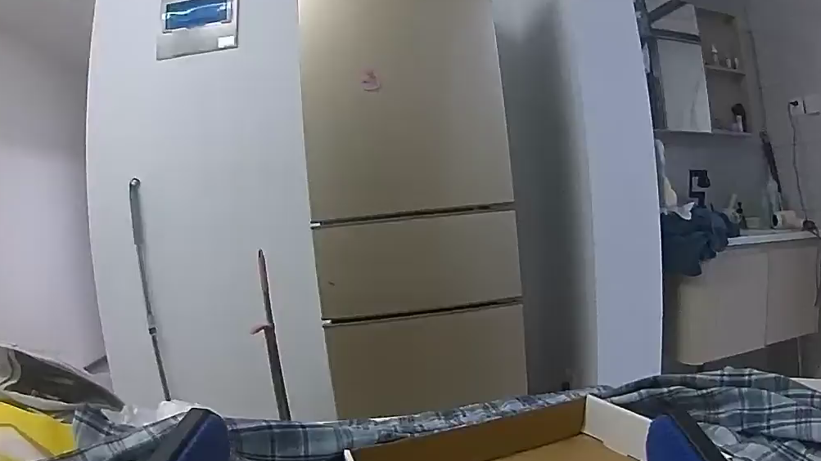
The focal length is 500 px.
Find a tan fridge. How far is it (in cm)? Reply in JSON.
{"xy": [405, 133], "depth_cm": 122.9}
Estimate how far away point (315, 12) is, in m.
1.158
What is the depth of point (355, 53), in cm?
118.8
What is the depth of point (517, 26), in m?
1.747
